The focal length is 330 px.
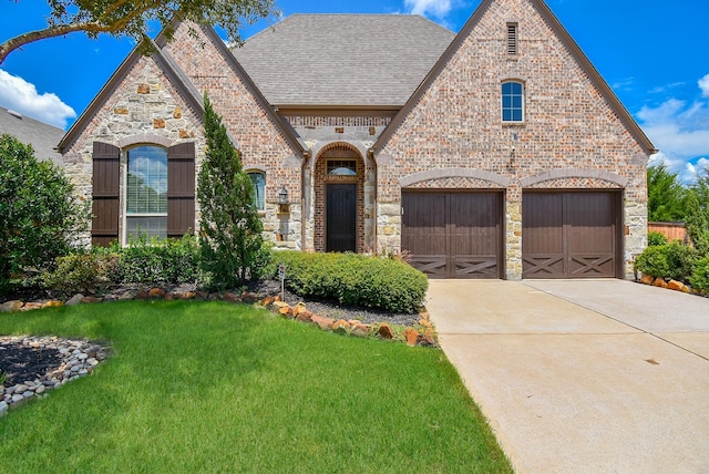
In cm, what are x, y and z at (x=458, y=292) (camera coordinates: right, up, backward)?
(242, -131, -783)

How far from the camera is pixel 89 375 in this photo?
3.31 meters

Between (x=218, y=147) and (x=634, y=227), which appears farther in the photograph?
(x=634, y=227)

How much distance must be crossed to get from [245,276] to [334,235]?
4626mm

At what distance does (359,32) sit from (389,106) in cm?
529

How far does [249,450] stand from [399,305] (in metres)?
3.54

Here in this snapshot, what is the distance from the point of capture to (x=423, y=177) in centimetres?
964

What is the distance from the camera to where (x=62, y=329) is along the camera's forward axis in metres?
4.54

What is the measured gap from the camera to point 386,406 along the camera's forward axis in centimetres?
283

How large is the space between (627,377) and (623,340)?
136cm

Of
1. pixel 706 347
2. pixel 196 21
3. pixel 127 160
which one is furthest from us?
pixel 127 160

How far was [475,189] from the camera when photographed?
978cm

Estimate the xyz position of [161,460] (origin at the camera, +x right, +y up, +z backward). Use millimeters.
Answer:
(-1266, -1462, -2191)

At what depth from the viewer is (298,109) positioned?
10.5 metres

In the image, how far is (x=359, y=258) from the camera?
645 centimetres

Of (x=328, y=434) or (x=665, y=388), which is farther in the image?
(x=665, y=388)

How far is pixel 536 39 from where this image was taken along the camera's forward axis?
9.70m

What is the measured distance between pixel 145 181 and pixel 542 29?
477 inches

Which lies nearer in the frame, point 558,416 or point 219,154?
point 558,416

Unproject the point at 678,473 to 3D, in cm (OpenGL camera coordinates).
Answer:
(216, -157, -223)

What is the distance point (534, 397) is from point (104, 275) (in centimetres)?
723

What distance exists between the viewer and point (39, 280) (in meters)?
6.14

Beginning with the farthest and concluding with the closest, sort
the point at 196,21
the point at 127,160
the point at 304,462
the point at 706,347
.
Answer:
the point at 127,160, the point at 196,21, the point at 706,347, the point at 304,462
